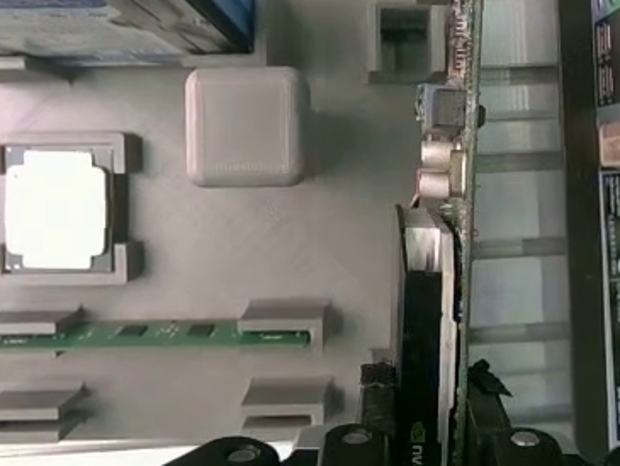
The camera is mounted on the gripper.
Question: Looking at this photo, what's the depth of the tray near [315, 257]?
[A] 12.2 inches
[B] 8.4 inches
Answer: [A]

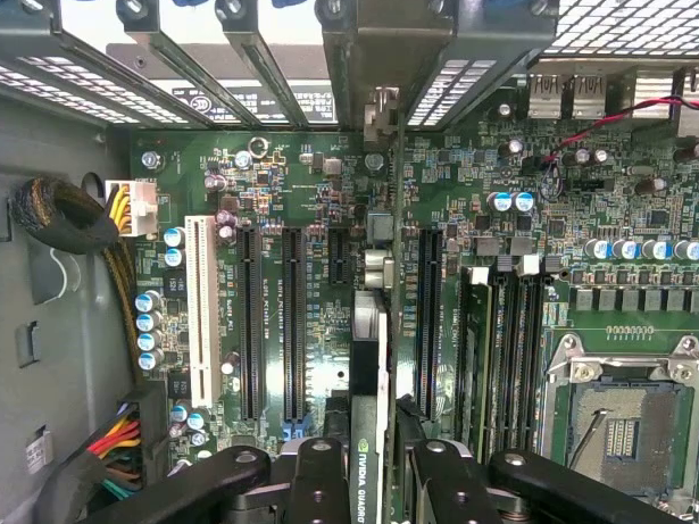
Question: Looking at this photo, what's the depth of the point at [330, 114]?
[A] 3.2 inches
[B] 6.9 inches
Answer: [B]

